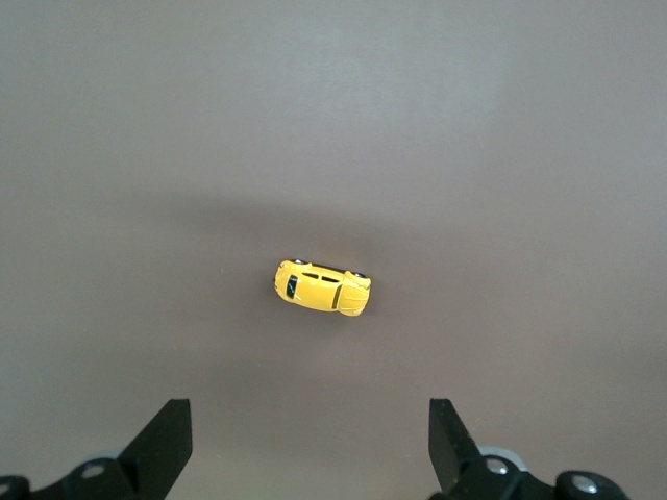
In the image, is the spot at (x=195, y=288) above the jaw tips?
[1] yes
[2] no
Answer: 1
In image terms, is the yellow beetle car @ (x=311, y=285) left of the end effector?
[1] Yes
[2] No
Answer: 1
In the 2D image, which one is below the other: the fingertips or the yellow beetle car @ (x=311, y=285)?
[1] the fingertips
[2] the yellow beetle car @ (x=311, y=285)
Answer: 1
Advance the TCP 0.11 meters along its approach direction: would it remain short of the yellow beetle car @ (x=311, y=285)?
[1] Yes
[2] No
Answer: 1
